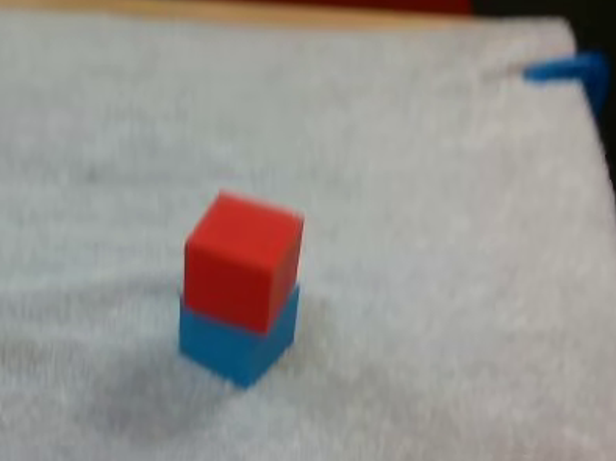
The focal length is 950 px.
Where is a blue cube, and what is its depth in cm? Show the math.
Pixel: (235, 341)
Endpoints: (180, 349), (293, 332)
Span in pixels = √((293 − 180)² + (349 − 332)²) = 114 px
Actual span ≈ 5.4 cm
Depth = focal length × actual span ÷ span in pixels = 950 × 5.4 ÷ 114 = 45.0 cm
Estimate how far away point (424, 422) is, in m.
0.431
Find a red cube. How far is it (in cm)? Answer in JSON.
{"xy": [241, 260], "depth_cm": 39.1}
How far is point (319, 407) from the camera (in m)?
0.436
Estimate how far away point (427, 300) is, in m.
0.487
